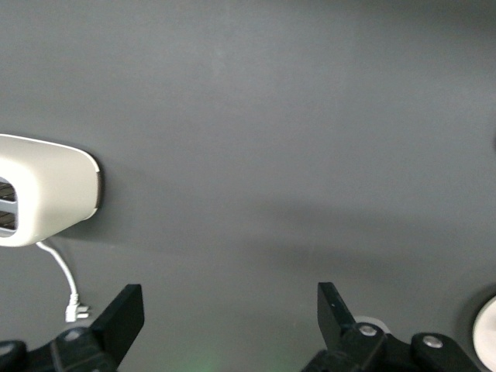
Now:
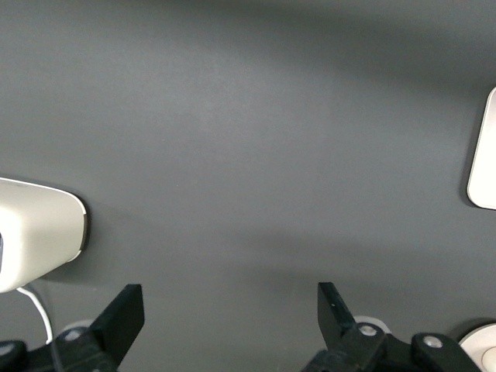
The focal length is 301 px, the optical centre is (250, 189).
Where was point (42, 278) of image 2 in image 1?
[60, 235]
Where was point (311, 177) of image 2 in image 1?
[331, 130]
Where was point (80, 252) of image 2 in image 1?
[95, 210]
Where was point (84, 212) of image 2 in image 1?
[97, 170]
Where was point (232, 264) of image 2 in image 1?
[248, 222]
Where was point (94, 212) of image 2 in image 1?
[107, 170]
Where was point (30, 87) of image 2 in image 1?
[33, 38]
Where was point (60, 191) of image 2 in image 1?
[71, 148]
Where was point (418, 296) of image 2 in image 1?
[443, 255]
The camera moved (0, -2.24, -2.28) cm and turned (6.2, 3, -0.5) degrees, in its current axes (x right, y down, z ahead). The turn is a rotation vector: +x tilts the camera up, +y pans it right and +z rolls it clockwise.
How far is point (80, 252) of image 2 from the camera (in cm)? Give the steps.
Same point in image 1: (95, 210)
Lens distortion: small
Without the rotation = (95, 210) rotated by (-6.2, -3, 0.5) degrees = (72, 243)
Disparity in y = 243 - 252 = -9 px, too small to triangulate
Estimated depth ~ 56.5 cm
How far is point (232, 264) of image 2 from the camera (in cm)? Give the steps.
Same point in image 1: (248, 222)
Lens distortion: small
Without the rotation = (248, 222) rotated by (-6.2, -3, 0.5) degrees = (232, 255)
Disparity in y = 255 - 264 = -9 px, too small to triangulate
Estimated depth ~ 56.8 cm
